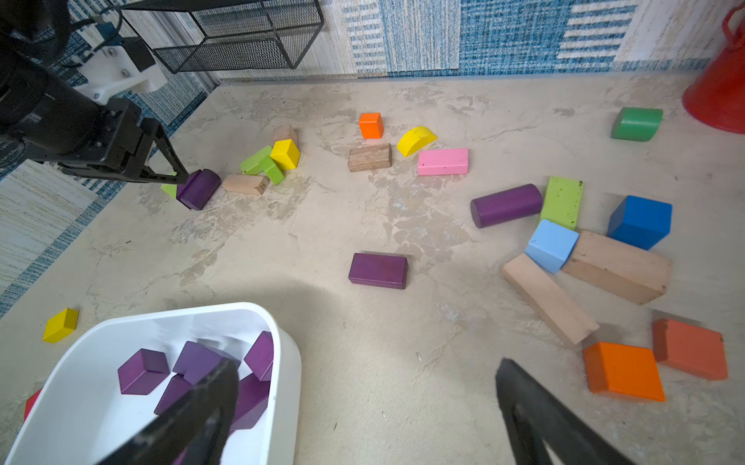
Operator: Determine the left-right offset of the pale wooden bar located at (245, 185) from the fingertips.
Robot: left 7.5 inches
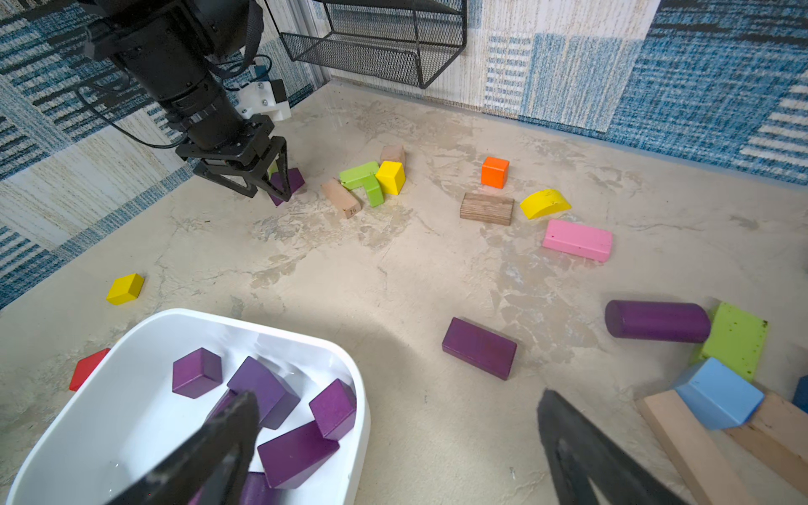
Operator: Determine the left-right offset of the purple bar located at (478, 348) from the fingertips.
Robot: right 2.7 inches
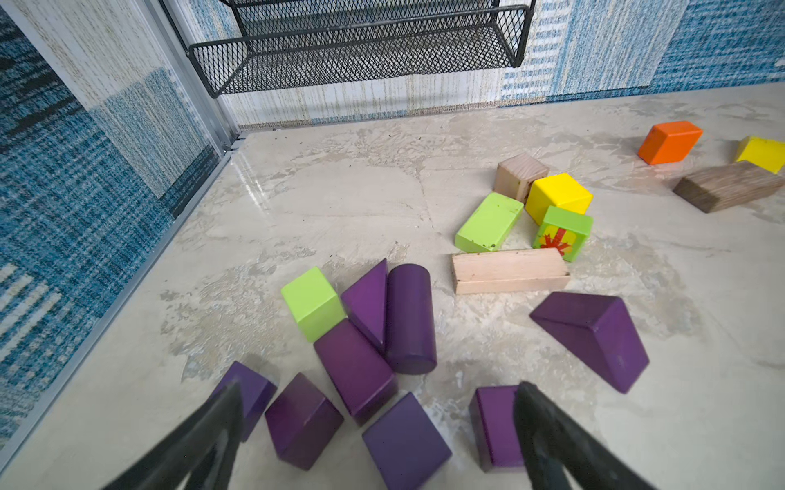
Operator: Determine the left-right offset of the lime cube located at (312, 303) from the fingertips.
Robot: left 1.7 inches
